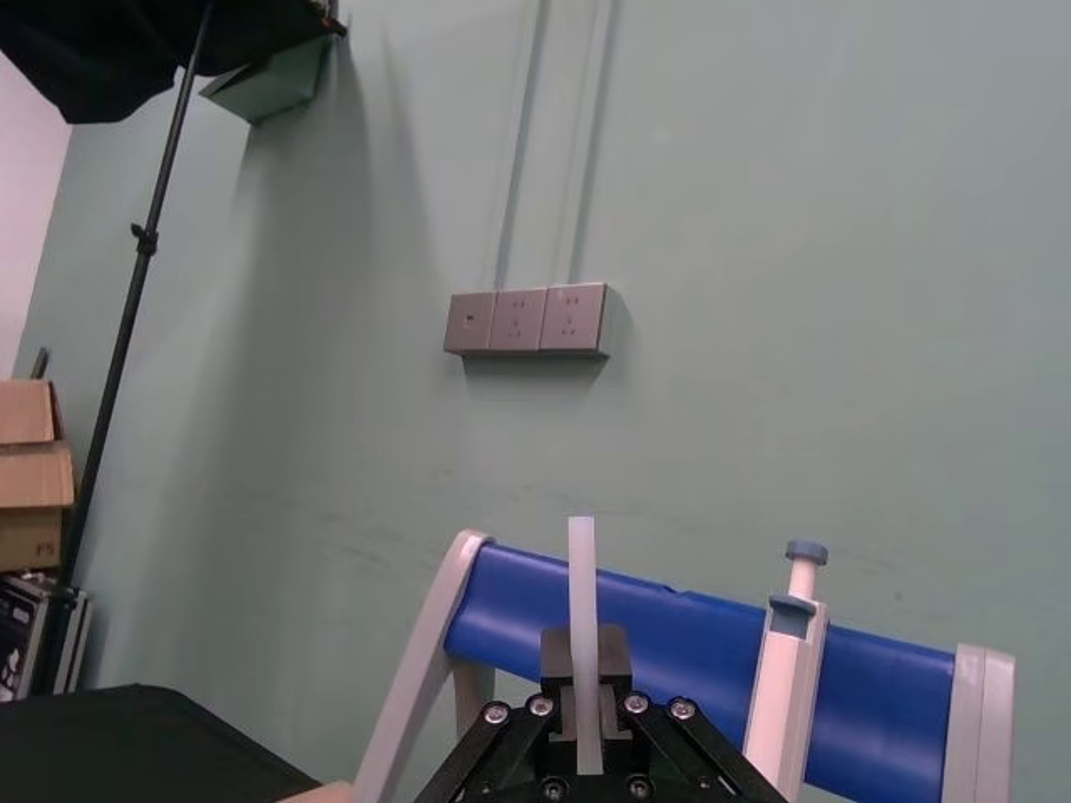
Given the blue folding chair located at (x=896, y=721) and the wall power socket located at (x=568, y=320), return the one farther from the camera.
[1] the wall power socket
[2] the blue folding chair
[1] the wall power socket
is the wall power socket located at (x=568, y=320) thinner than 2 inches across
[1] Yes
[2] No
[2] No
